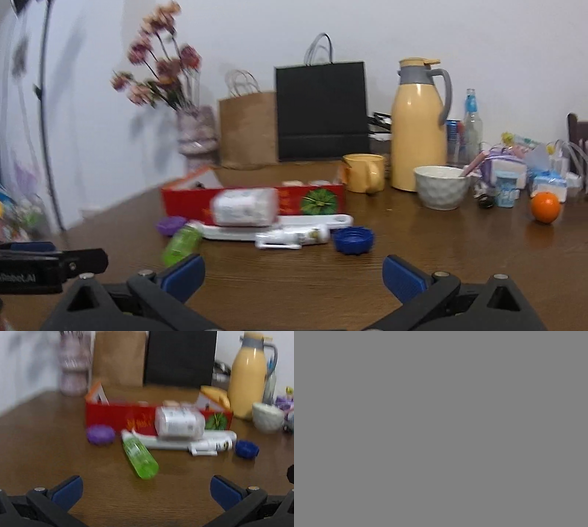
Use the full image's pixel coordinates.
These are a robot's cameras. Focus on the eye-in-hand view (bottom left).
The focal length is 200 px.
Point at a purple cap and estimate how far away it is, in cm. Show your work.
Location: (100, 434)
Edges: (86, 434), (115, 434)
Apparent size = 115 − 86 = 29 px
Physical size ≈ 5.5 cm
Depth = focal length × physical size / apparent size = 200 × 5.5 / 29 = 37.9 cm
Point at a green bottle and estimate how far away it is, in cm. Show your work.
Location: (139, 456)
Edges: (128, 459), (146, 448)
Apparent size = √((146 − 128)² + (459 − 448)²) = 21 px
Physical size ≈ 3.2 cm
Depth = focal length × physical size / apparent size = 200 × 3.2 / 21 = 30.5 cm
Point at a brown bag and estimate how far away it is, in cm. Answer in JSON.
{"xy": [119, 358], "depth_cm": 72.5}
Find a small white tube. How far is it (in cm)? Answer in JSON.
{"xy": [211, 447], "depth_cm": 37.0}
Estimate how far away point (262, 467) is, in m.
0.34
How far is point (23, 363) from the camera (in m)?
0.76
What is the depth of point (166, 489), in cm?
26.8
